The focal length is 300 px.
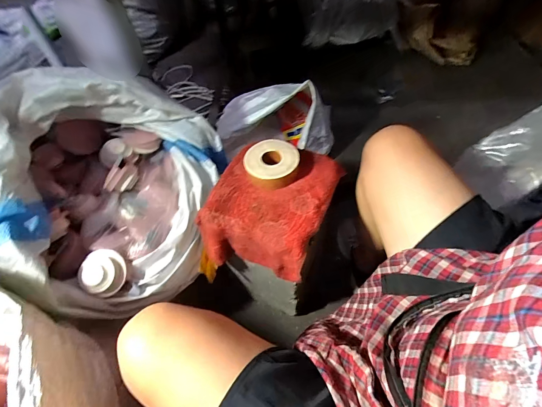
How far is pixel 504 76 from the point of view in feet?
4.77

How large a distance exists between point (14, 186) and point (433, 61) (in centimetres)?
155.8

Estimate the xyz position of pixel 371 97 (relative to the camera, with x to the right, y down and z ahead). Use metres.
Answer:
(0.447, -0.469, 1.321)

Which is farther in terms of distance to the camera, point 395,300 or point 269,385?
point 395,300

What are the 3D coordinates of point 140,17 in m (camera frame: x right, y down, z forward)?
(-0.571, -0.817, 1.305)

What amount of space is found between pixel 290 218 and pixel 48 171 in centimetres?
57.2

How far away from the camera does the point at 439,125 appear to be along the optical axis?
1.34 m

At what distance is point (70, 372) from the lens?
36.9 cm

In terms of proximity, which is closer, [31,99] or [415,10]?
[31,99]

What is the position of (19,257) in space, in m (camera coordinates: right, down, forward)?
(-0.372, 0.080, 0.441)

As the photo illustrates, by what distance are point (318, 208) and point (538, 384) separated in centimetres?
38.3

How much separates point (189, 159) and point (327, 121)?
1.567 feet

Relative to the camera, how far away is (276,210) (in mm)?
513

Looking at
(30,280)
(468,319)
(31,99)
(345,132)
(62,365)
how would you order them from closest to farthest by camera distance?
(468,319)
(62,365)
(30,280)
(31,99)
(345,132)

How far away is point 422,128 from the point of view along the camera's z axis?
134.0 cm

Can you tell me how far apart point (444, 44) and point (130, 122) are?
4.517ft

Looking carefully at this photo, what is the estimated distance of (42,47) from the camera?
998 millimetres

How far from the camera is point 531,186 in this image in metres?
0.58

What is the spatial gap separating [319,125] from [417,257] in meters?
0.62

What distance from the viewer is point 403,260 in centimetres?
44.3

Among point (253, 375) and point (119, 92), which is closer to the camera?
point (253, 375)

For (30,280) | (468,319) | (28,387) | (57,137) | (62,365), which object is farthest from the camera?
(57,137)

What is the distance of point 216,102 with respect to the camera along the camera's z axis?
1.40 metres
